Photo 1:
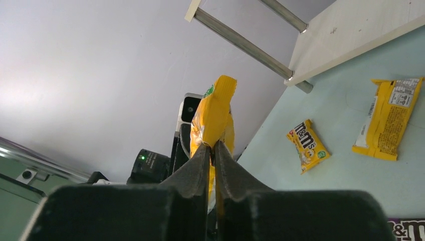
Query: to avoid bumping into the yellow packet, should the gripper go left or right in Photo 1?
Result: left
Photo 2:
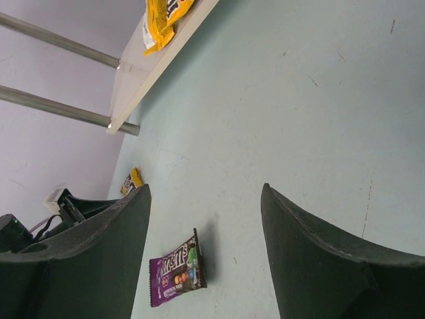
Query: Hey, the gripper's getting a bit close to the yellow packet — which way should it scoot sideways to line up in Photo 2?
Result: left
